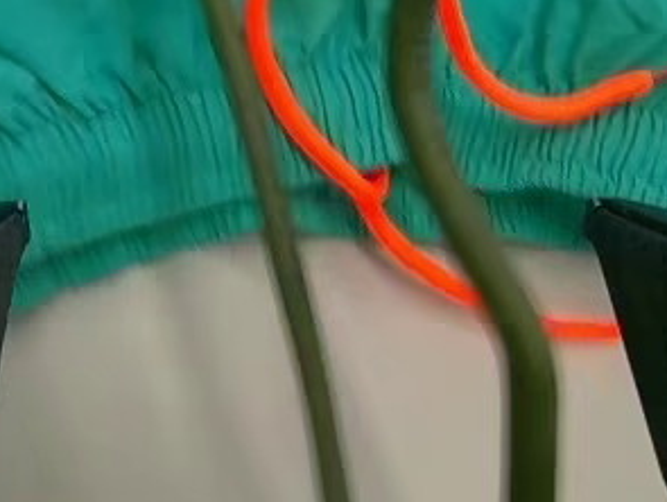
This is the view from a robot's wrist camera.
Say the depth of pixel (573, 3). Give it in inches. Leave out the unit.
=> 8.3
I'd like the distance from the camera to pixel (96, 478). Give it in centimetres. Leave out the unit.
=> 16.1
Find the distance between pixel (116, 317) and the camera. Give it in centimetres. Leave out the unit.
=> 16.5
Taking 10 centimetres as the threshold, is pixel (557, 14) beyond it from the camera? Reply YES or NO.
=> YES
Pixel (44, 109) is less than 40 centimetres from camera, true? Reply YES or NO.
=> YES
